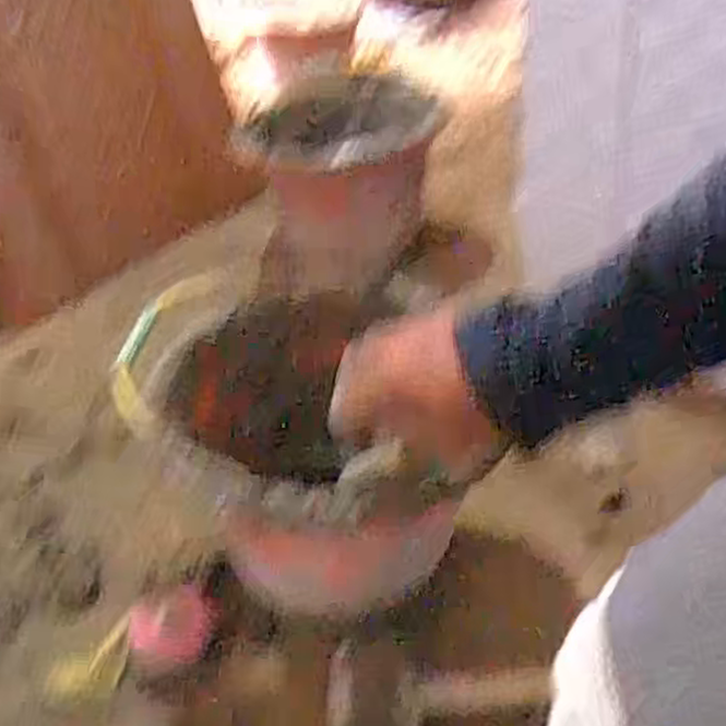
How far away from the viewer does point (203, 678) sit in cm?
65.1

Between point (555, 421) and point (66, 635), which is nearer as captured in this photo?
point (555, 421)

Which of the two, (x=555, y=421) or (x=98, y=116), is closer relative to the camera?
(x=555, y=421)

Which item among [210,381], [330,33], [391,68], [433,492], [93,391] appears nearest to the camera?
[433,492]

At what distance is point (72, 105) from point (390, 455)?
35.32 inches

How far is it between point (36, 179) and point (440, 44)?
4.009ft

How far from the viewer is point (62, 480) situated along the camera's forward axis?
0.886 meters

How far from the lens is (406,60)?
2.071m

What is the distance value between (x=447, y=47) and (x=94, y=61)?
1147mm

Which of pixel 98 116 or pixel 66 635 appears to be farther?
pixel 98 116

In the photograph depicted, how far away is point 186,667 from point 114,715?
0.213ft

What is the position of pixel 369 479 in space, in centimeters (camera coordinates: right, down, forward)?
(0.4, 7.8, 56.3)

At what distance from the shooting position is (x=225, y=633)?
662mm

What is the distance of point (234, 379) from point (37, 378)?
48.7 centimetres

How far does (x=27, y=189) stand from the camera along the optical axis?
123.3 cm

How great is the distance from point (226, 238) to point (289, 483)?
2.693ft

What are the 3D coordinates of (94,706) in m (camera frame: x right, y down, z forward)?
(-0.210, 0.269, 0.658)

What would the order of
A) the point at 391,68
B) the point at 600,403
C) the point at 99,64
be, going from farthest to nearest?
the point at 391,68 > the point at 99,64 > the point at 600,403

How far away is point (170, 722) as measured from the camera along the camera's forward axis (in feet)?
2.070

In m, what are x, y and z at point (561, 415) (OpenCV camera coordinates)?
(0.117, 0.031, 0.496)

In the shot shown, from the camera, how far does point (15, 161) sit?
1.154 meters

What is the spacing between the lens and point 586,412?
491 mm

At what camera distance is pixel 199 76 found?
4.597ft
